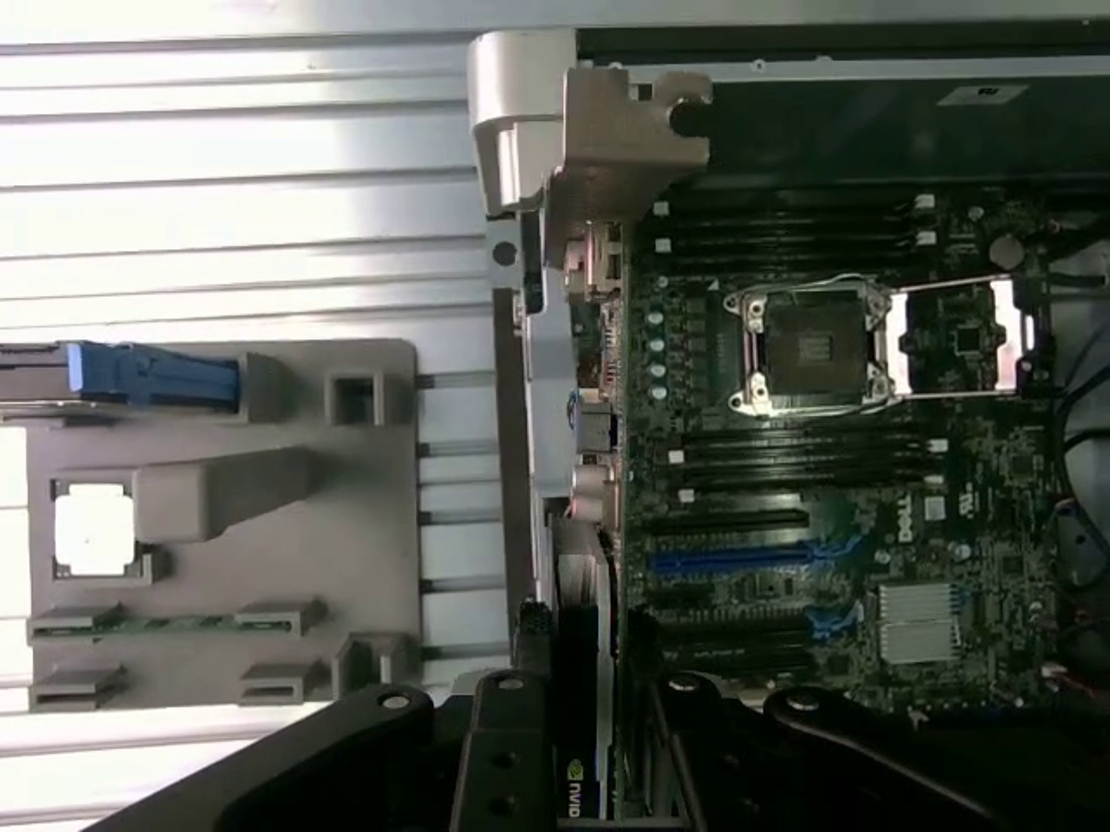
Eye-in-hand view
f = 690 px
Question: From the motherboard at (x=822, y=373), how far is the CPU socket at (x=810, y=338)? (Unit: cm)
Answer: The real-world distance between the motherboard at (x=822, y=373) and the CPU socket at (x=810, y=338) is approximately 2.1 cm.

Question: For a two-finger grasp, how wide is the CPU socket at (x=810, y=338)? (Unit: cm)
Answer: The physical width of the CPU socket at (x=810, y=338) comes out to 8.2 cm.

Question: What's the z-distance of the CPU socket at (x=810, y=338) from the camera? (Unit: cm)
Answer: Relative to the camera, the CPU socket at (x=810, y=338) sits at a depth of 38.5 cm.

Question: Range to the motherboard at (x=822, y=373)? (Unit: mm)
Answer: Looking through the camera, the motherboard at (x=822, y=373) is about 386 mm away.

